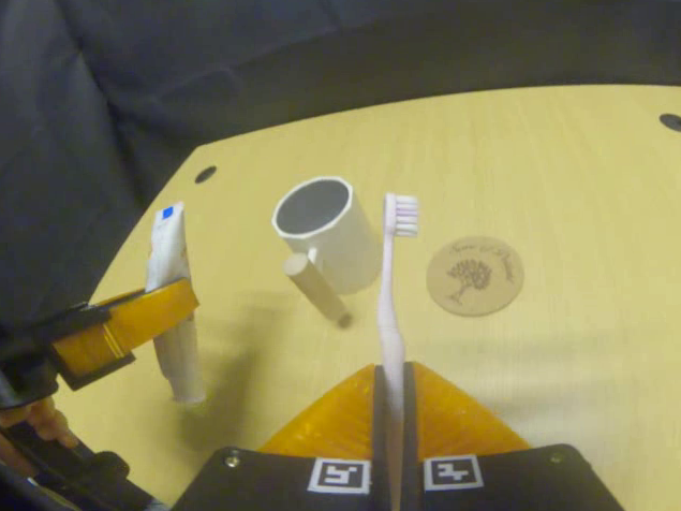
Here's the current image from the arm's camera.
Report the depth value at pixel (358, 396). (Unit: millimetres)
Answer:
Somewhere near 119 millimetres.
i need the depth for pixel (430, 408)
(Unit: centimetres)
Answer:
Estimated at 10.6 centimetres.
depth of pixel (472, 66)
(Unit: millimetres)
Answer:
Roughly 463 millimetres.
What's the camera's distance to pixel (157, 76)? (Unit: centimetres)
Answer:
About 63.5 centimetres.
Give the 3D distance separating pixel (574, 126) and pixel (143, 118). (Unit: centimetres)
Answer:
Somewhere around 96.3 centimetres.
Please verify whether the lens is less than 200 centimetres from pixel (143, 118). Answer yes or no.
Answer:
Yes.
